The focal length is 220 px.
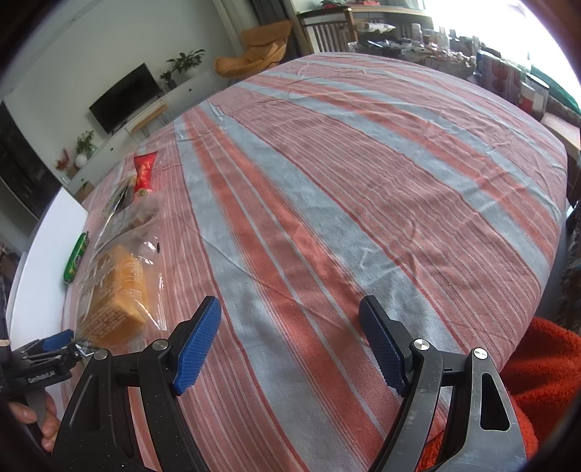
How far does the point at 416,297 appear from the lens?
0.11 metres

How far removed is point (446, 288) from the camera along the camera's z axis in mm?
108

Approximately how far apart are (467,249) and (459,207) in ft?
0.12

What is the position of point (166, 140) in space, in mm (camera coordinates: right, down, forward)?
(-260, -215, 398)

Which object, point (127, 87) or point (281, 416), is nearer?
point (281, 416)

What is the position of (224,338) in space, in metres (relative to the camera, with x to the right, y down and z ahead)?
(-0.042, 0.065, 0.134)

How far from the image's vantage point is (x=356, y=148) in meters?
0.20

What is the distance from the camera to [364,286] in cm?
12.7

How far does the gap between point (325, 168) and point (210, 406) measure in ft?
0.69

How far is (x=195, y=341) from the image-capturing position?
80 mm

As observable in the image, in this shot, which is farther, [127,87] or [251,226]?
[127,87]

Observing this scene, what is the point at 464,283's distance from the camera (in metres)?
0.10

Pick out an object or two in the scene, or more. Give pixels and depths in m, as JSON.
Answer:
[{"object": "striped tablecloth", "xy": [363, 181], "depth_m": 0.173}]

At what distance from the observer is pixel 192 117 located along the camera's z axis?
0.44m

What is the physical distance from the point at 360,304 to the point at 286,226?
83 mm

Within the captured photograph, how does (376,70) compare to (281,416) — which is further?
(376,70)

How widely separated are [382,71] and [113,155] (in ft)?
9.87

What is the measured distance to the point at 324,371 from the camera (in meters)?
0.11
